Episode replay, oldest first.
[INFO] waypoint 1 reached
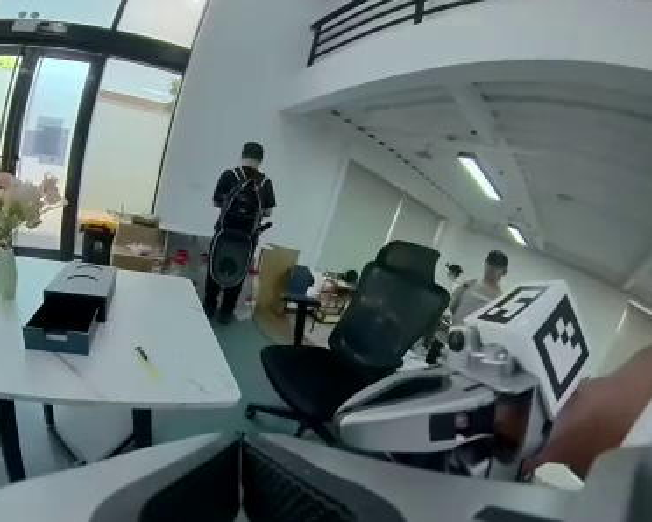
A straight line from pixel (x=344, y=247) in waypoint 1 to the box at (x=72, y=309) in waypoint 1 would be 4.2 meters long.
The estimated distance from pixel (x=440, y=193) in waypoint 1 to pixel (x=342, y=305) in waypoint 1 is 3.1 meters.
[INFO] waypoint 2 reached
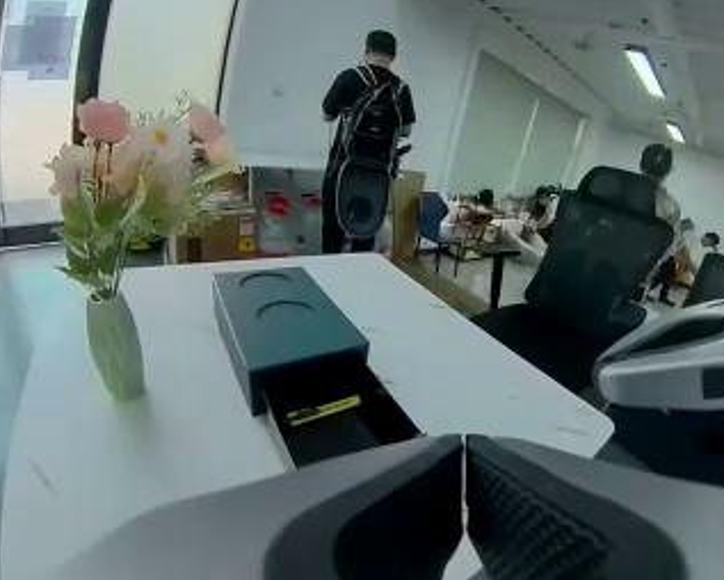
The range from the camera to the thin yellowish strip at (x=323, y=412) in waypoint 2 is 0.4 meters.
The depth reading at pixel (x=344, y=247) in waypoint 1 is 4.5 meters.
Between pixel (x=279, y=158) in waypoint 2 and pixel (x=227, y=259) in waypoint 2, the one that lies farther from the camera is pixel (x=279, y=158) in waypoint 2.
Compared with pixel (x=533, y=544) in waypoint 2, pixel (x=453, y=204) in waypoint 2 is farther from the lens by 3.9 meters.
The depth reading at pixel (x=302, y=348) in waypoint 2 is 0.4 meters.
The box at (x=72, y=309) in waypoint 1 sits 0.4 meters from the camera.
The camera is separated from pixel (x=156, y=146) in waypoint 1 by 2.6 meters.
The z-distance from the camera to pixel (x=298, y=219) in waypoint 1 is 3.7 meters.
